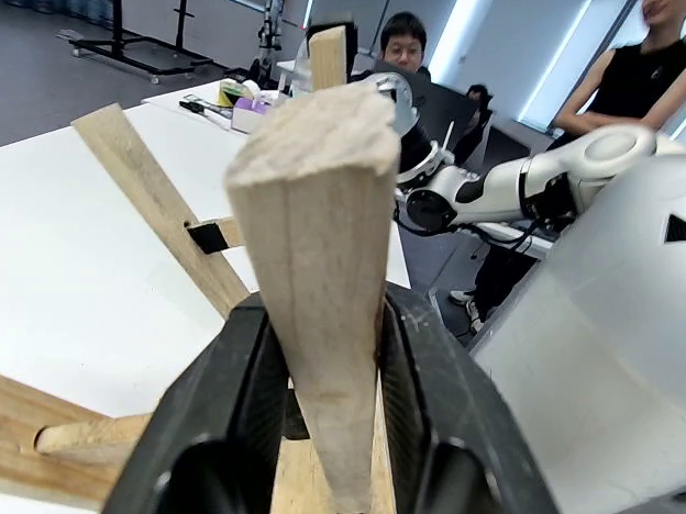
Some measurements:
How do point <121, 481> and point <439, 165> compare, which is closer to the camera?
point <121, 481>
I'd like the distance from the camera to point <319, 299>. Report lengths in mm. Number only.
67
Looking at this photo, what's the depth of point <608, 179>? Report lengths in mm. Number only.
313
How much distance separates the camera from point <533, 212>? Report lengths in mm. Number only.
380
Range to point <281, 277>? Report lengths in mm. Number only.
64
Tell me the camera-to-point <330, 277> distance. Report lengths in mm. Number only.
65
